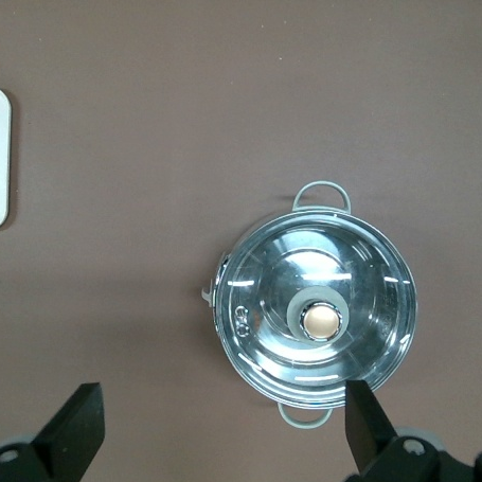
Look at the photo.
**how far from the pot seen at <310, 296> are the gripper tips right now
[A] 0.841 metres
[B] 0.503 metres
[C] 0.301 metres
[D] 0.180 metres**
C

